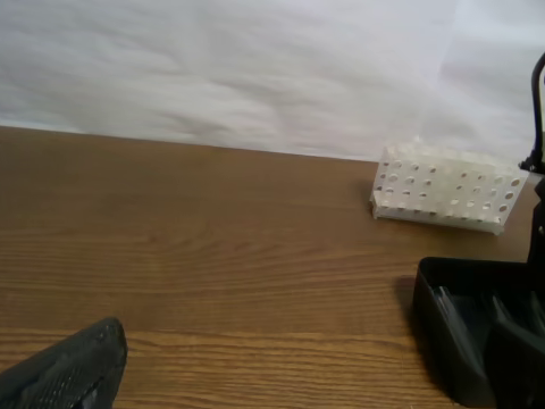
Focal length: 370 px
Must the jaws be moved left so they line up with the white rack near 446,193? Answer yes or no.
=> no
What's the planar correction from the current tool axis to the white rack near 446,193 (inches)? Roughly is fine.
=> 7 right, 5 down
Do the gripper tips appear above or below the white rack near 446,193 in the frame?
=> below
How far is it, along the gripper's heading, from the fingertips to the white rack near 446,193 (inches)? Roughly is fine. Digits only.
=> 15
